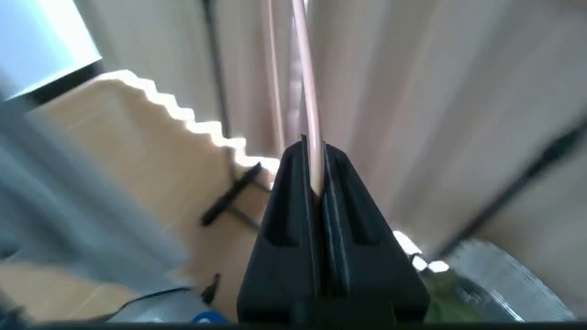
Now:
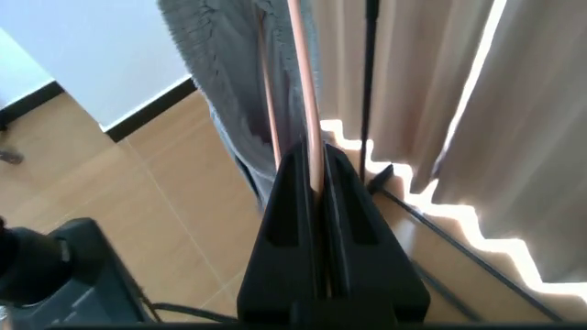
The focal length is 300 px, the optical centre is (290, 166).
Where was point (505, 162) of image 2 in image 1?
[337, 145]
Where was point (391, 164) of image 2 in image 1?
[262, 159]
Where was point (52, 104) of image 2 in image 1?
out of view
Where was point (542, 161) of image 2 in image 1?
[357, 140]
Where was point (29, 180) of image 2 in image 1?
out of view
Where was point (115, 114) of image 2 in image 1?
out of view
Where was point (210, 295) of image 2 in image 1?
[79, 306]
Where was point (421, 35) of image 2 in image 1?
[258, 41]
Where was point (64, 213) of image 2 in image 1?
out of view
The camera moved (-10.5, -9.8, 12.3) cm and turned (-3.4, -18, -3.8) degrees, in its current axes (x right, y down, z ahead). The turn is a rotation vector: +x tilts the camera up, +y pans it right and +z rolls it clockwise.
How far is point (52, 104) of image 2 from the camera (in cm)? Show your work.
In image 1: out of view, so can't triangulate
Depth: about 194.6 cm
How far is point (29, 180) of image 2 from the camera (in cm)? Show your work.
In image 1: out of view, so can't triangulate
Depth: about 160.8 cm
